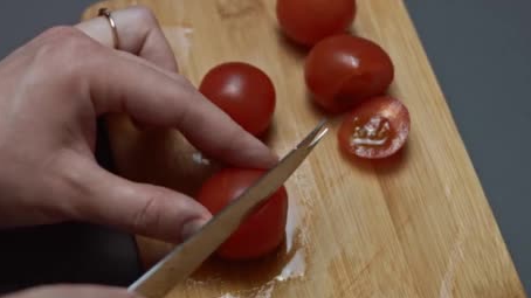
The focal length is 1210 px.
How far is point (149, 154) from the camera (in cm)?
50.5
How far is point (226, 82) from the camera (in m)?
0.49
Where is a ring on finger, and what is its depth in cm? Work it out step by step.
Location: (112, 25)
Edge pixels: (104, 7), (119, 49)
Size in the image = √((119 − 104)² + (49 − 7)²) = 45 px
Actual size ≈ 1.9 cm
Depth = focal length × actual size ÷ size in the image = 1210 × 1.9 ÷ 45 = 51.1 cm
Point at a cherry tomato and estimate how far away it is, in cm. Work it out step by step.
Location: (255, 223)
Edge pixels: (219, 171), (270, 251)
Size in the image = √((270 − 219)² + (251 − 171)²) = 95 px
Actual size ≈ 3.7 cm
Depth = focal length × actual size ÷ size in the image = 1210 × 3.7 ÷ 95 = 47.1 cm
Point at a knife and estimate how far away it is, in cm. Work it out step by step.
Location: (222, 224)
Edge pixels: (143, 295), (328, 129)
Size in the image = √((328 − 143)² + (295 − 129)²) = 249 px
Actual size ≈ 9.0 cm
Depth = focal length × actual size ÷ size in the image = 1210 × 9.0 ÷ 249 = 43.7 cm
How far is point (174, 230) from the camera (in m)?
0.46
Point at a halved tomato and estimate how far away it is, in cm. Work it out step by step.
Location: (376, 127)
Edge pixels: (340, 145), (408, 112)
Size in the image = √((408 − 340)² + (145 − 112)²) = 76 px
Actual size ≈ 3.1 cm
Depth = focal length × actual size ÷ size in the image = 1210 × 3.1 ÷ 76 = 49.4 cm
